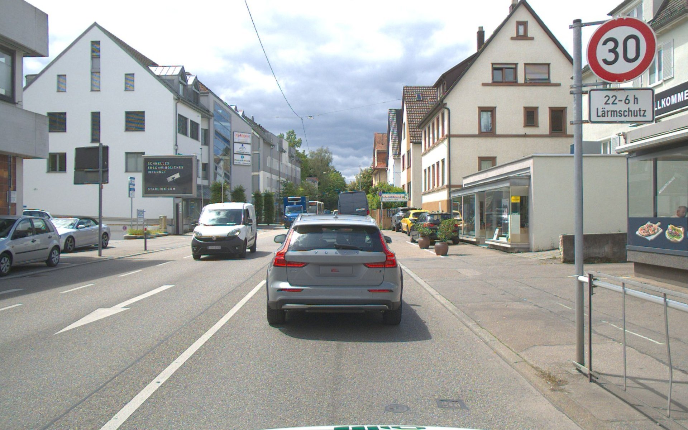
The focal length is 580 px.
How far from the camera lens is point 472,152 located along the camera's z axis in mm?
34674

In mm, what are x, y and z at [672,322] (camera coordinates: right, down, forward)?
(4368, 1428, 7835)

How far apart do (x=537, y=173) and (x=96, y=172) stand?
15.6m

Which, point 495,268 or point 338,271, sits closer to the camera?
point 338,271

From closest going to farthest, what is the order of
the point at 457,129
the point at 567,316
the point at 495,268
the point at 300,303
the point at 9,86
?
the point at 300,303 → the point at 567,316 → the point at 495,268 → the point at 9,86 → the point at 457,129

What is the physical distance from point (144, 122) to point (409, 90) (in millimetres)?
24411

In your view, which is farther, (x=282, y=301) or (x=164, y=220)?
(x=164, y=220)

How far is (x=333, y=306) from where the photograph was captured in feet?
23.1

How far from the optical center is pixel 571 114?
114 ft

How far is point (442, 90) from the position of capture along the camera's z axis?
131 ft

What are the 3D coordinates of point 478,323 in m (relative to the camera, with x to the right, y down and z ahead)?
(1.79, 1.47, 8.00)

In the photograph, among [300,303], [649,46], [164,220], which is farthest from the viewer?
[164,220]

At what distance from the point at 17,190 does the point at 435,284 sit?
1617cm

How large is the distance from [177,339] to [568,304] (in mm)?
6219

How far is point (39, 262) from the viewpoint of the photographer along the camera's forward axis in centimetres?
1618

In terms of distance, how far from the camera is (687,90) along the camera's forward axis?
35.6 ft

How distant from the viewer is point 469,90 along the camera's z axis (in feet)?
114

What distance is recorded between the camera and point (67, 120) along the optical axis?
158 ft

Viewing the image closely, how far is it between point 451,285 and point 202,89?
50610mm

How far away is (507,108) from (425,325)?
2891 centimetres

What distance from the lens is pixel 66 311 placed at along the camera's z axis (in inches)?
358

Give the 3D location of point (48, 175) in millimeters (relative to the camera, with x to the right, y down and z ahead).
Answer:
(-25111, -2896, 48201)

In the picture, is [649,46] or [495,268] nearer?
[649,46]
